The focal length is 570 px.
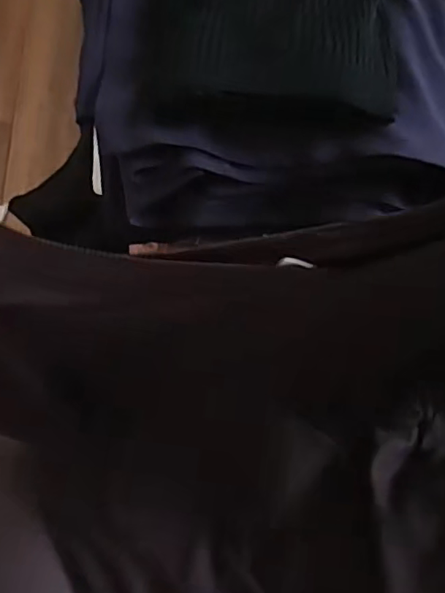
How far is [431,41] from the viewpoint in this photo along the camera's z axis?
0.444m

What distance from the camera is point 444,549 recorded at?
0.407m

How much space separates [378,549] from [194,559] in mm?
142

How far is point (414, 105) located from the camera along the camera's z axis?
41.2cm

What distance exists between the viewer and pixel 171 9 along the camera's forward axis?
0.437 meters

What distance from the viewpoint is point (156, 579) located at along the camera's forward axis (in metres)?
0.444

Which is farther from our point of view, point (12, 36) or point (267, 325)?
point (12, 36)

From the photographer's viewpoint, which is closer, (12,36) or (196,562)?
(196,562)

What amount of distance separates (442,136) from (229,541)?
348 millimetres

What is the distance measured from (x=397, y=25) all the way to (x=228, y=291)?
238 mm

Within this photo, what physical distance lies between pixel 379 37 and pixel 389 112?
6.0 cm

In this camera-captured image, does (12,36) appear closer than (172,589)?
No

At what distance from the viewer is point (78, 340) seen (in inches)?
17.11

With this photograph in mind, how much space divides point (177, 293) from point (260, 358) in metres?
0.086

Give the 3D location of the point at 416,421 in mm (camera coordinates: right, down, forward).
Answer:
(165, 107, 485)

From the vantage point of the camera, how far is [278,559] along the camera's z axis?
0.443 m

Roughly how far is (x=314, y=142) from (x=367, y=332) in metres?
0.156

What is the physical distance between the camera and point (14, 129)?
46.52 inches

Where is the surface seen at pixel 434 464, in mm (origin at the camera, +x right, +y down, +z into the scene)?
(172, 136, 462)

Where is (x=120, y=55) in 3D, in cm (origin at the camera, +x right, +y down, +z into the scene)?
(-7.8, -18.4, 43.9)

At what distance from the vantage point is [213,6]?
42.9 centimetres
